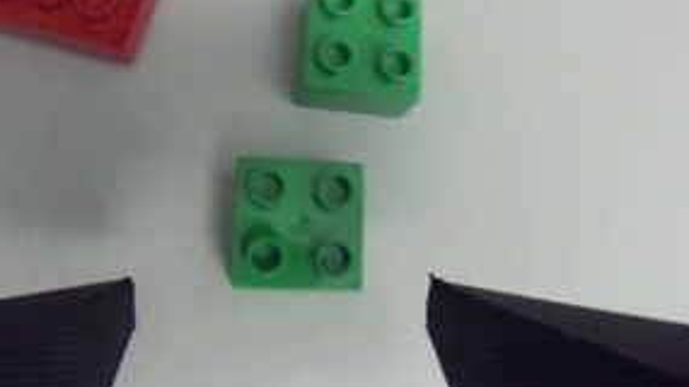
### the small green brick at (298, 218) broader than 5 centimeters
no

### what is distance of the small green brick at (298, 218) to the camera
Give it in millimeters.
129 millimeters

